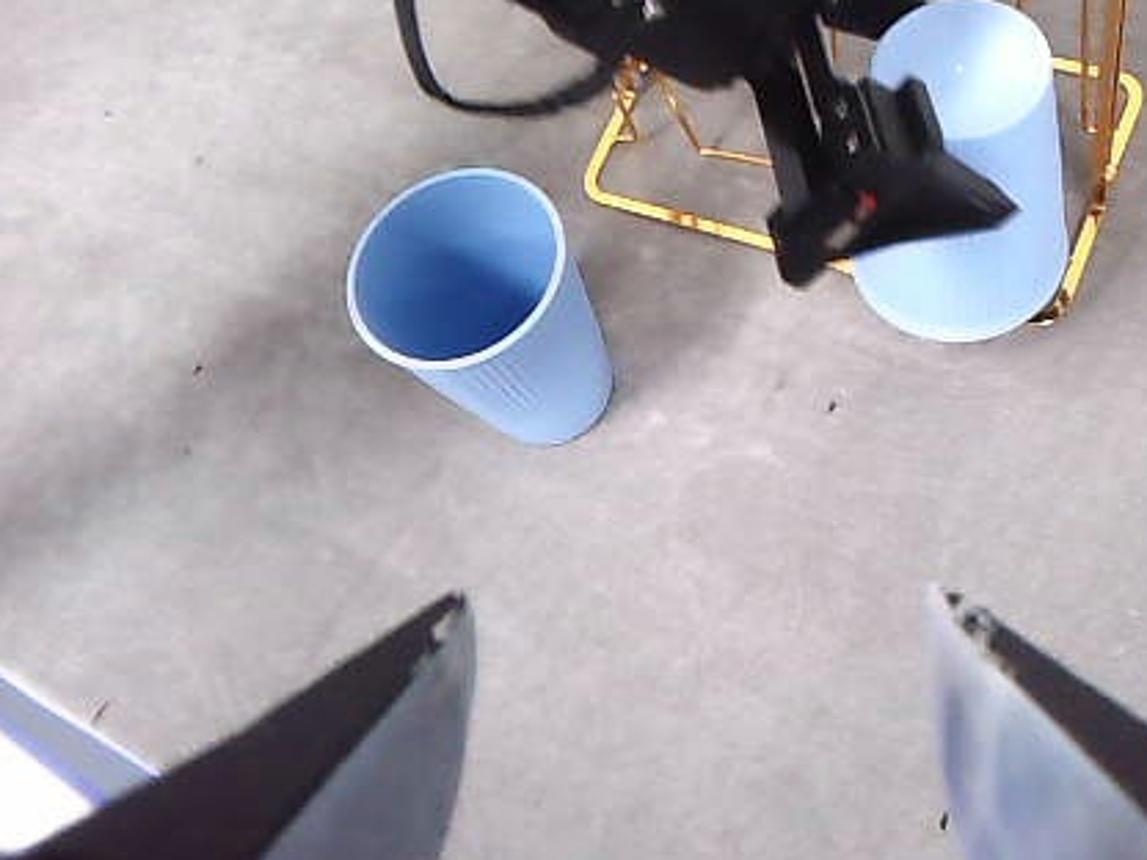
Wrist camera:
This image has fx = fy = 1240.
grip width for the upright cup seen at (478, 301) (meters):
0.109
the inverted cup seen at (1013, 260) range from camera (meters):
0.429
